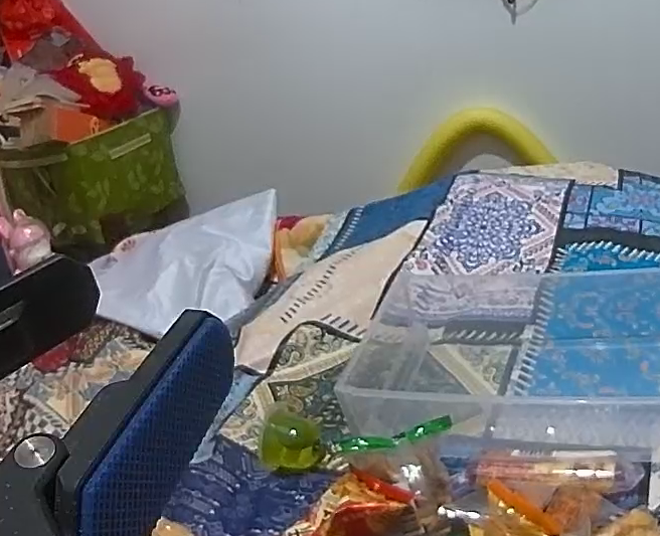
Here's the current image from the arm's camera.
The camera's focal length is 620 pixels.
**Question:** What depth does the camera see the spot at pixel x=321, y=323 at?
(a) 1.2 ft
(b) 2.2 ft
(c) 0.7 ft
**Answer:** (b)

**Question:** The spot at pixel x=401, y=528 nearer to the lens than the spot at pixel x=237, y=138?
(a) Yes
(b) No
**Answer:** (a)

**Question:** From this vantage point, how far off is the spot at pixel x=566, y=46?
(a) 8.6 ft
(b) 16.4 ft
(c) 31.5 ft
(d) 4.5 ft
**Answer:** (d)

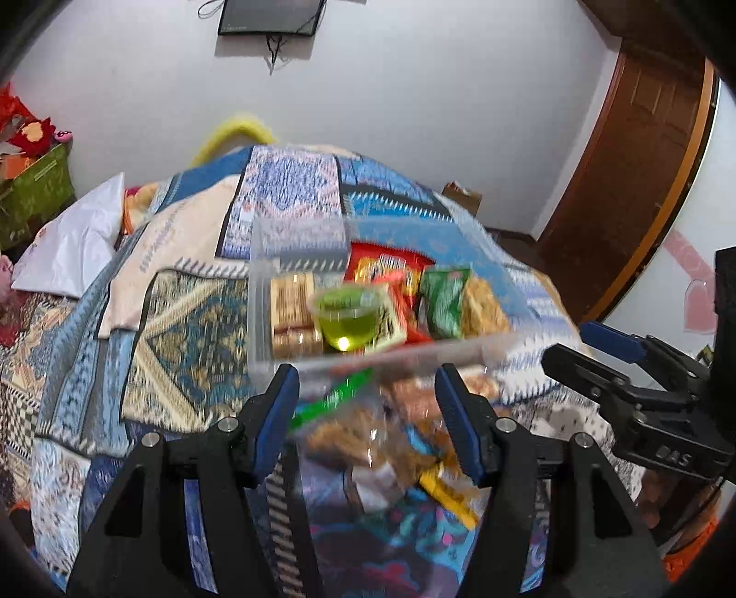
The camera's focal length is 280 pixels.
**Question:** What depth does the camera see the spot at pixel x=173, y=256 at?
(a) 1.9 ft
(b) 1.3 ft
(c) 0.9 ft
**Answer:** (c)

**Question:** The spot at pixel x=440, y=278 nearer to the lens than the spot at pixel x=462, y=107?
(a) Yes
(b) No
**Answer:** (a)

**Question:** From this vantage point, how far off is the spot at pixel x=254, y=78?
(a) 5.5 ft
(b) 2.8 ft
**Answer:** (b)

